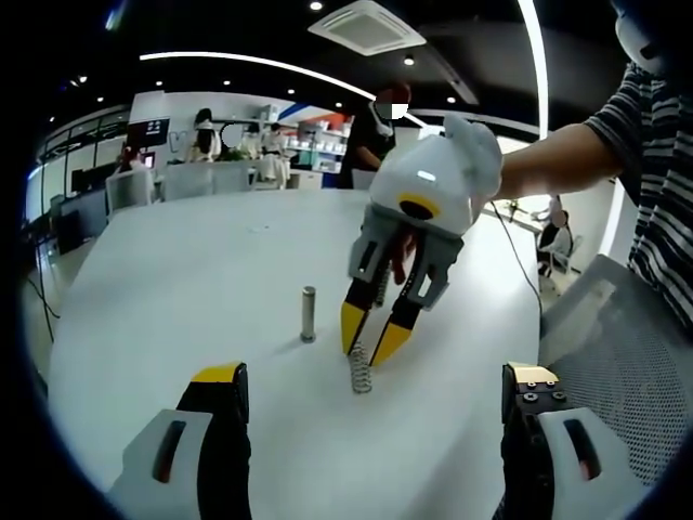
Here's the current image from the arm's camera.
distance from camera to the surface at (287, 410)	6 inches
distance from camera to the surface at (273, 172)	99 inches
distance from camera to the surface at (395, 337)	7 inches
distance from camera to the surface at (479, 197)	5 inches
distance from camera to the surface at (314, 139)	146 inches
